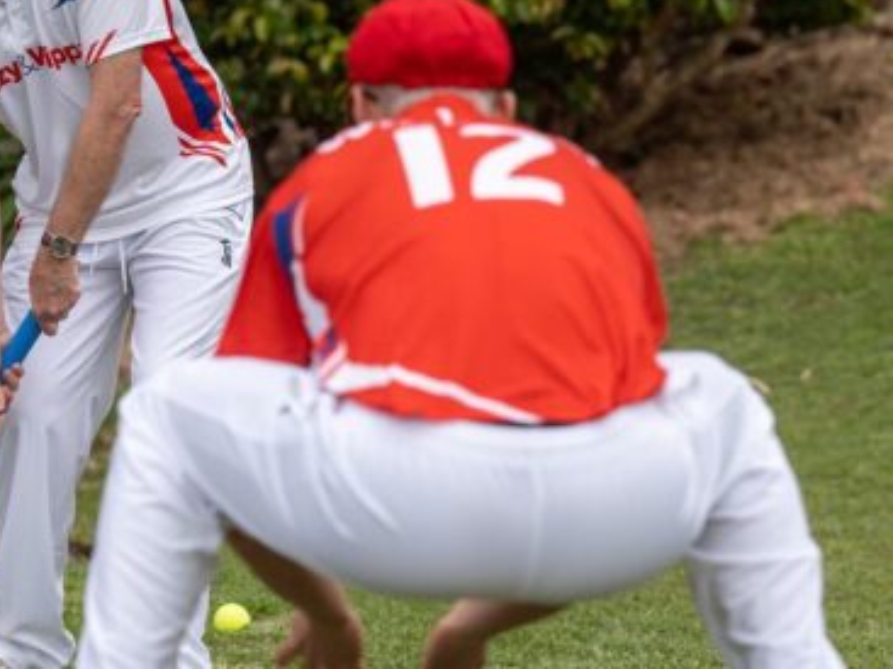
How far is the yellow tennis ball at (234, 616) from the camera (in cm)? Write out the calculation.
Opposite edges: (211, 618), (252, 618)
Physical span: about 9.9 cm
Span in pixels = 252 - 211 = 41 px
Focal length: about 5260 px
Depth = focal length * physical span / span in pixels = 5260 * 9.9 / 41 = 1270.1 cm
